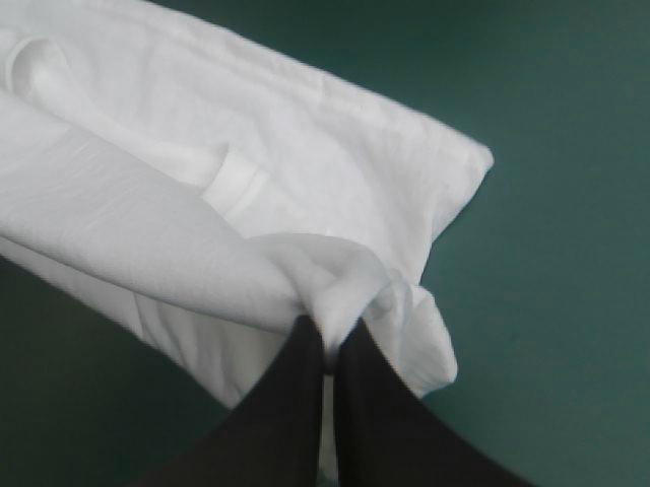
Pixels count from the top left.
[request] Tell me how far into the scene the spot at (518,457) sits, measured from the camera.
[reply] 9.1 inches
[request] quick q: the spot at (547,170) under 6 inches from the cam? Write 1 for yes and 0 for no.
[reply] 0
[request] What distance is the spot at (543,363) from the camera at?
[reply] 9.4 inches
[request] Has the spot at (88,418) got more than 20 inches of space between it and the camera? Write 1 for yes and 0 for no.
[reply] 0
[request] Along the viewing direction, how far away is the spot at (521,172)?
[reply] 10.4 inches
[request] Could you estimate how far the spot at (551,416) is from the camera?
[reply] 9.2 inches
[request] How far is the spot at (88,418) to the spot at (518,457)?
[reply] 8.4 inches
